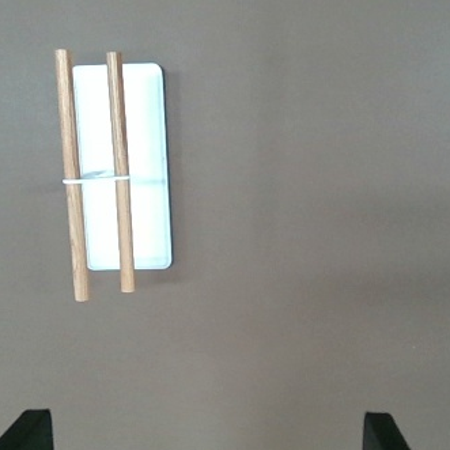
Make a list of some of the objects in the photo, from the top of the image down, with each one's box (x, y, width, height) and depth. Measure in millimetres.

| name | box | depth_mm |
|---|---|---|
| wooden stick | [54, 49, 36, 253] | 494 |
| wooden stick | [106, 52, 29, 240] | 510 |
| white rectangular tray | [73, 64, 100, 207] | 605 |

